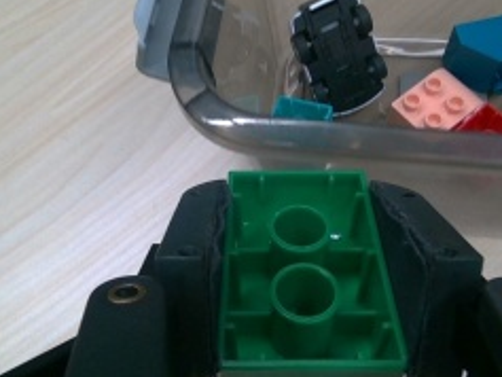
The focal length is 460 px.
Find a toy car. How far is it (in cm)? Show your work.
Position in the image: (333, 45)
Opposite edges: (305, 68), (371, 39)
Size in the image = √((371 - 305)² + (68 - 39)²) = 72 px
True size ≈ 3.9 cm
Distance from the camera = focal length × true size / size in the image = 460 × 3.9 / 72 = 24.9 cm
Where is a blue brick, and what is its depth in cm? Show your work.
Position in the image: (486, 54)
Opposite edges: (485, 20), (485, 92)
Size in the image = 92 - 20 = 72 px
True size ≈ 3.9 cm
Distance from the camera = focal length × true size / size in the image = 460 × 3.9 / 72 = 24.9 cm
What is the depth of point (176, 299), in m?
0.08
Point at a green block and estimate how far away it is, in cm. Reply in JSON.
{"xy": [312, 339], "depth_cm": 8.2}
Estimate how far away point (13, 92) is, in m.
0.32
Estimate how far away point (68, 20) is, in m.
0.34
